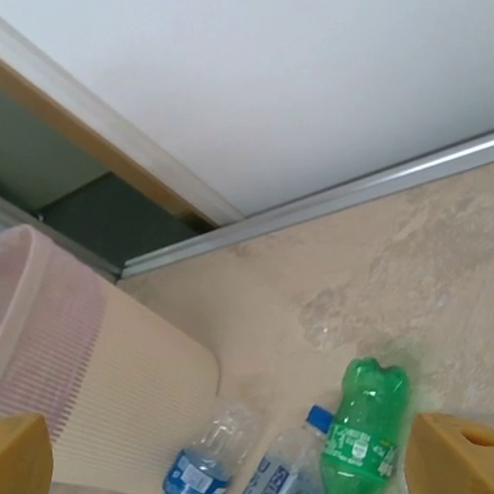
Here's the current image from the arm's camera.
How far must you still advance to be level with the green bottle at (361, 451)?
246mm
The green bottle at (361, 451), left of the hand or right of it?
right
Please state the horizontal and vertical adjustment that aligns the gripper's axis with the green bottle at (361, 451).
112mm right, then 276mm down
